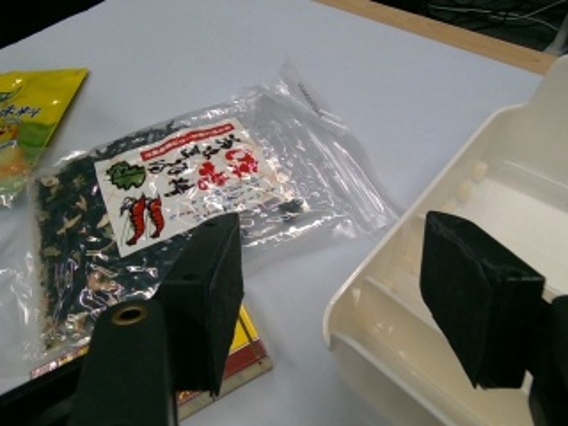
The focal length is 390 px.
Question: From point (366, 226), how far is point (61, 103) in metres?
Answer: The 3D distance between point (366, 226) and point (61, 103) comes to 0.328 m.

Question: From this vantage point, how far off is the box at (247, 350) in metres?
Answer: The range from the camera to the box at (247, 350) is 0.210 m.

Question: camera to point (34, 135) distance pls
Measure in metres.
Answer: From where the picture was taken, point (34, 135) is about 0.360 m away.

